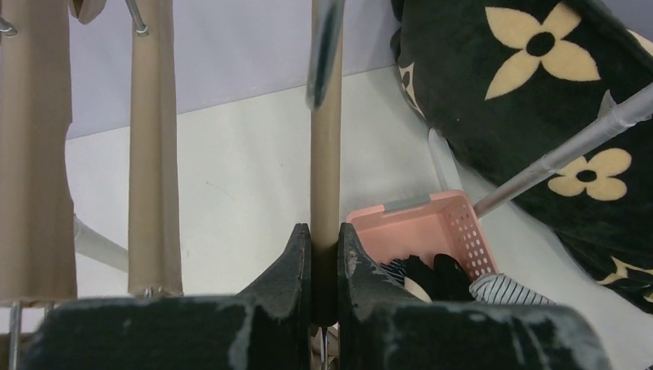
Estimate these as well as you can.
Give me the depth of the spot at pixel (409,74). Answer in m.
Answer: Roughly 0.630 metres.
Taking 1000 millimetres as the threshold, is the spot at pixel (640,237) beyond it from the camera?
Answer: no
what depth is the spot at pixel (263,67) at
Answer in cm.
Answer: It's about 62.1 centimetres away.
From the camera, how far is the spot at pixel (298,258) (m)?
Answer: 0.103 metres from the camera.
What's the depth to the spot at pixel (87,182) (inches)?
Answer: Approximately 22.5 inches.
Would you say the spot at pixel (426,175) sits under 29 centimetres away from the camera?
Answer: no
